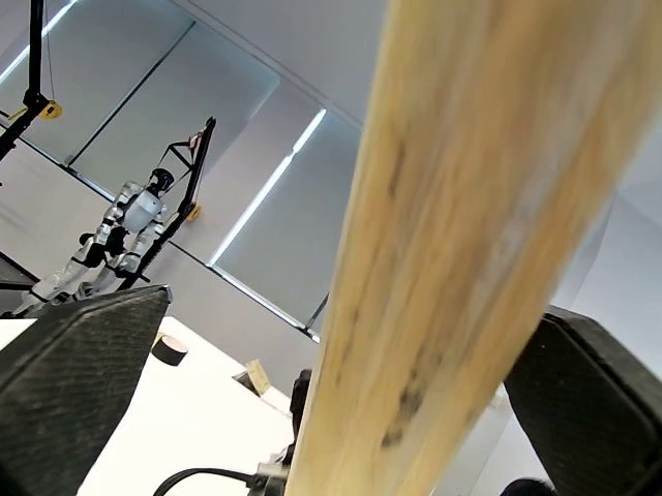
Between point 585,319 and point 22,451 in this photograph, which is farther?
point 585,319

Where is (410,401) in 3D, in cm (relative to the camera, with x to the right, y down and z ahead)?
(1.7, 2.8, 6.7)

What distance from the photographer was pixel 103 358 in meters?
0.066

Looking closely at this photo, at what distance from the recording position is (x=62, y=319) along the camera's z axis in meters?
0.059

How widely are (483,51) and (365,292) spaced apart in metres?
0.038

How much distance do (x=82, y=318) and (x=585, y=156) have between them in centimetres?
8.8

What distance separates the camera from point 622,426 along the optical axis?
0.170ft

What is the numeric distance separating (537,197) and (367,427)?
5.8 centimetres

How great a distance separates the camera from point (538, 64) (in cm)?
3.7

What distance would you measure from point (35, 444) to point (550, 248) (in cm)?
8.6

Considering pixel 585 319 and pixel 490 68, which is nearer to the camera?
pixel 490 68

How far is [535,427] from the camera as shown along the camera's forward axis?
0.232 ft

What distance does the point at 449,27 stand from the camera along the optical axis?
0.038 metres

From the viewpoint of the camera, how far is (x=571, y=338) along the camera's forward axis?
0.063 metres

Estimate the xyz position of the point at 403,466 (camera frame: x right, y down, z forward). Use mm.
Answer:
(18, 47, 76)

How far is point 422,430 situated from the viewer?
0.231 feet

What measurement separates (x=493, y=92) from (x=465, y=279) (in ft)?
0.087

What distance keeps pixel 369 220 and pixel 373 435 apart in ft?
0.169

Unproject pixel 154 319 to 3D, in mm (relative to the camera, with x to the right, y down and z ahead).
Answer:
(-48, 13, 86)

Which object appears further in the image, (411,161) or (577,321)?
(577,321)

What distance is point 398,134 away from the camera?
0.044m
